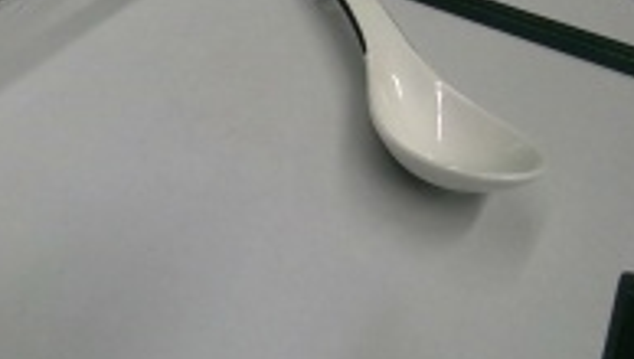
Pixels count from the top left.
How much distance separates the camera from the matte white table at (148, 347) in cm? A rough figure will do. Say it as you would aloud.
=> fifteen centimetres
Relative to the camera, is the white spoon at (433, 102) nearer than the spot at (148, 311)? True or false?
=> false
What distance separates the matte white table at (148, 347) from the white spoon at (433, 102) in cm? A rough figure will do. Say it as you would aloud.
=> twelve centimetres
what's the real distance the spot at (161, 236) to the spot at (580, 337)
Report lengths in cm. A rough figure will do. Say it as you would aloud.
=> eleven centimetres
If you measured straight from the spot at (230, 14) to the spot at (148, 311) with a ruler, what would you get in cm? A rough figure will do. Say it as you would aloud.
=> thirteen centimetres
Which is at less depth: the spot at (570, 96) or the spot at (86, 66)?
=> the spot at (86, 66)
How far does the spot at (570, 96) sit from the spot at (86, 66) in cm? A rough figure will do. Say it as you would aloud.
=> seventeen centimetres
